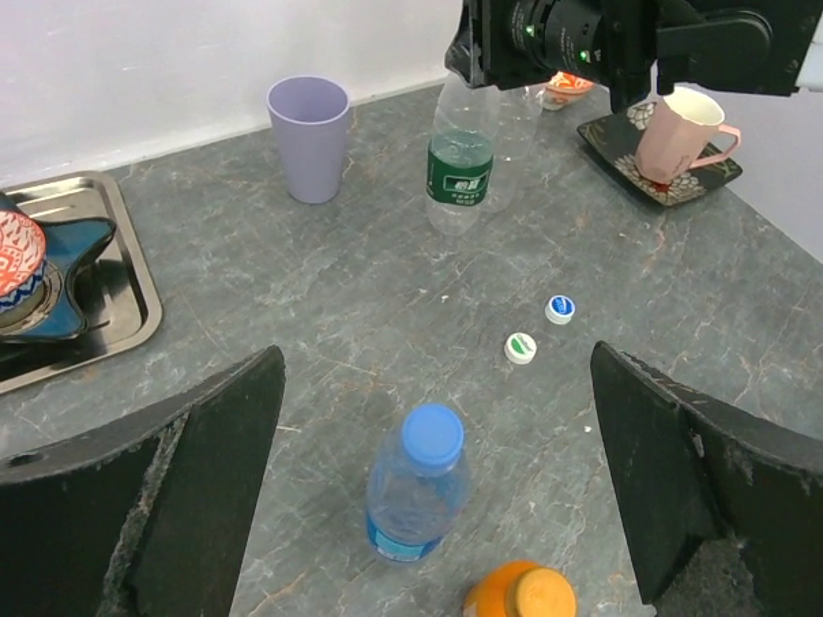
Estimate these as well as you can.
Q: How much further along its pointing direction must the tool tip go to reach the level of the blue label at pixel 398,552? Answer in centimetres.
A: 1.3
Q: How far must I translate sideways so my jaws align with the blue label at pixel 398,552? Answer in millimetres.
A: left 29
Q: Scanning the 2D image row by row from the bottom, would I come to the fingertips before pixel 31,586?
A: no
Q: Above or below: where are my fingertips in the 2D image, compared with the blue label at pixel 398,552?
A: above
